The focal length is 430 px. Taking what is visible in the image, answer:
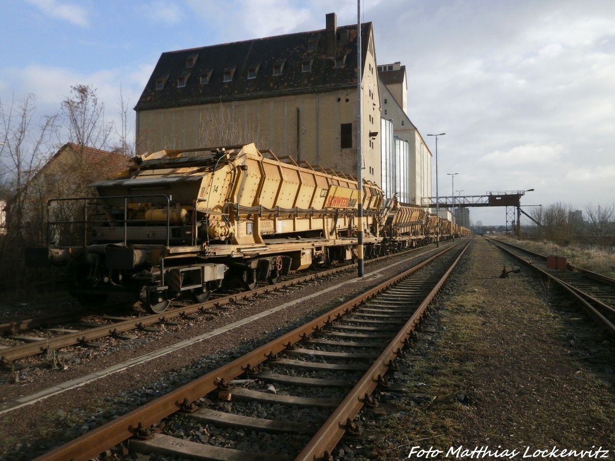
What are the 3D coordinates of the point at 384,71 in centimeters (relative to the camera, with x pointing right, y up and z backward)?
(1354, 2811, -7681)

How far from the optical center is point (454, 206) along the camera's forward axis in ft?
228

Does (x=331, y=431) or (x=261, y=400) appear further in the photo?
(x=261, y=400)

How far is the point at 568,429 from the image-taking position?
3.53m

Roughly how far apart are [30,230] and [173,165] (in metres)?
4.93

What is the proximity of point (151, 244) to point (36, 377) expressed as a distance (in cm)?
374

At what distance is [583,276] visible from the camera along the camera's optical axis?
648 inches

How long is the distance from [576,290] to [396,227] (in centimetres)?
1368

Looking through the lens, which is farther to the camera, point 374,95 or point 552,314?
point 374,95

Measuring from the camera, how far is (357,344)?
5.96 m

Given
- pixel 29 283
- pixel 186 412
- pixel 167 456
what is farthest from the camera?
pixel 29 283

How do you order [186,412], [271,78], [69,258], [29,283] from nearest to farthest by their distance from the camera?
[186,412]
[69,258]
[29,283]
[271,78]

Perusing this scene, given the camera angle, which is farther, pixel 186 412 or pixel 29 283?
pixel 29 283

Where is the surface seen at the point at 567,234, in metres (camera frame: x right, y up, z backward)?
(27.50, -0.46, -46.06)

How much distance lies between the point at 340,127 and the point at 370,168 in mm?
6165

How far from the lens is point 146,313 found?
8.12 meters

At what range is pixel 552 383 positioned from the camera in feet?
15.0

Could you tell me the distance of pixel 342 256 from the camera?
54.5 ft

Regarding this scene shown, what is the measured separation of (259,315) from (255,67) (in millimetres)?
31705

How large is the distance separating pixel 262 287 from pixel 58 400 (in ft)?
23.2

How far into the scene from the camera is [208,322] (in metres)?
7.55

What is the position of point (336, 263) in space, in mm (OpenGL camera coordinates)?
(1300, -1436, -19188)

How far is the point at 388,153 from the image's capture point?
47.6 meters
